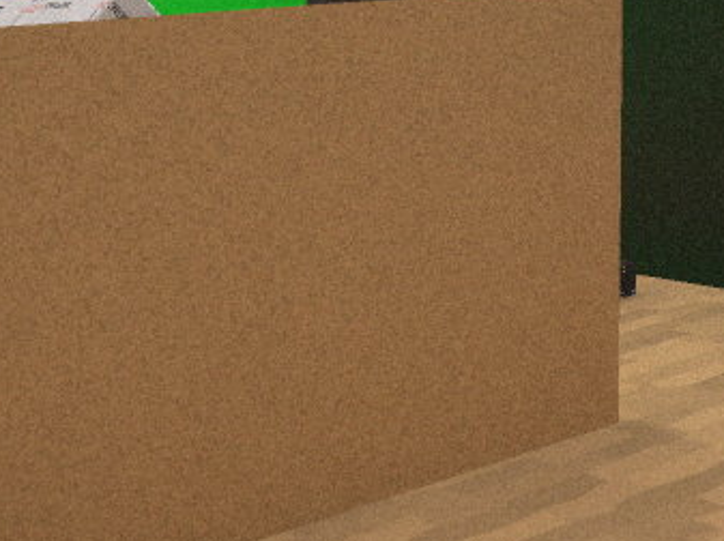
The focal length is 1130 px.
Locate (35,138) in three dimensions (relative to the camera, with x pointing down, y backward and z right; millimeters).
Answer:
(-47, -402, -117)

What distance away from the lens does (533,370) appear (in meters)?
0.562

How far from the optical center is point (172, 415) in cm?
44.9

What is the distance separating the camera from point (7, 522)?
0.414m

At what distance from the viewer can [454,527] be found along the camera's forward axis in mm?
487

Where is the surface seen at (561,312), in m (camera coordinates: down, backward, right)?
(0.021, -0.567, 0.098)

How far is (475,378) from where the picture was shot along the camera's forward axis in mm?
541

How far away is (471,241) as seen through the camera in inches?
20.73

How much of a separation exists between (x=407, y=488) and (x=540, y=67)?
0.203 metres

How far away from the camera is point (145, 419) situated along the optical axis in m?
0.442

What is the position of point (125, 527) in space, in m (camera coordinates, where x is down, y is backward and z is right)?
(0.103, -0.444, -0.095)

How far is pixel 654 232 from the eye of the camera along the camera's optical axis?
3.496 ft

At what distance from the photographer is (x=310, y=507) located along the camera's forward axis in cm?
49.5
